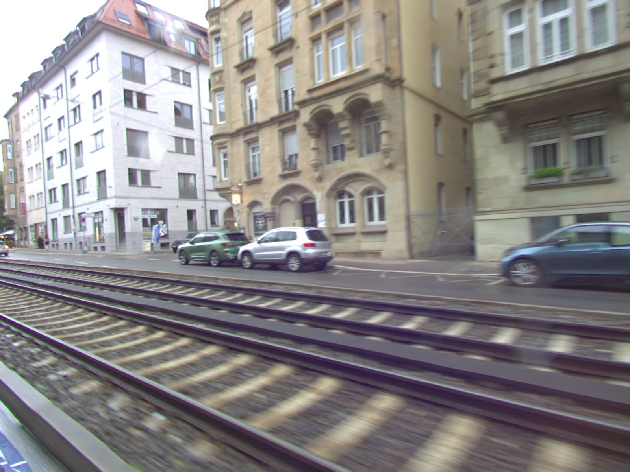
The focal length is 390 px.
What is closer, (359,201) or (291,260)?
(291,260)

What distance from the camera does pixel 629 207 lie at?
12.2m

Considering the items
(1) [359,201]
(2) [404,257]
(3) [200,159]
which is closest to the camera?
(2) [404,257]

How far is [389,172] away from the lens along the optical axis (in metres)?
17.3

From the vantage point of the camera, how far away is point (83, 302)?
362 inches

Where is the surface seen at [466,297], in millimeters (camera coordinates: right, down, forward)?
(3112, 1241, 8227)

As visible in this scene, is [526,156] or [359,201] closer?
[526,156]

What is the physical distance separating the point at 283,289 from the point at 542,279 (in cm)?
626

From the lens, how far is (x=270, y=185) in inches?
860

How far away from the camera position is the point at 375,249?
17.8 meters

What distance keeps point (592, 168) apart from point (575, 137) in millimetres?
1227

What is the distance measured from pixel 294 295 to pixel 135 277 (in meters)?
8.29

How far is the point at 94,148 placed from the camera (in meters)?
36.4

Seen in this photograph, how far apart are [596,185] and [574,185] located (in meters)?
0.57

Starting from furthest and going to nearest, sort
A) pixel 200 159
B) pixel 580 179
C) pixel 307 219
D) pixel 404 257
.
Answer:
pixel 200 159 > pixel 307 219 > pixel 404 257 > pixel 580 179

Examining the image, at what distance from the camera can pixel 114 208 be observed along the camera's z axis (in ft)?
111

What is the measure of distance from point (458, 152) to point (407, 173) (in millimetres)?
6663

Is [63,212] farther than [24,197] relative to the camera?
No

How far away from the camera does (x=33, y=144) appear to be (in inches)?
1894

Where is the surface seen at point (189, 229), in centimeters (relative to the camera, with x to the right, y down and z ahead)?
(-1285, -63, 3987)

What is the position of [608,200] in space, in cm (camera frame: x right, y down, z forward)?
(913, -109, 1263)

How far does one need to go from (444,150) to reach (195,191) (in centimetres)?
2766

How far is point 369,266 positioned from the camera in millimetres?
15890
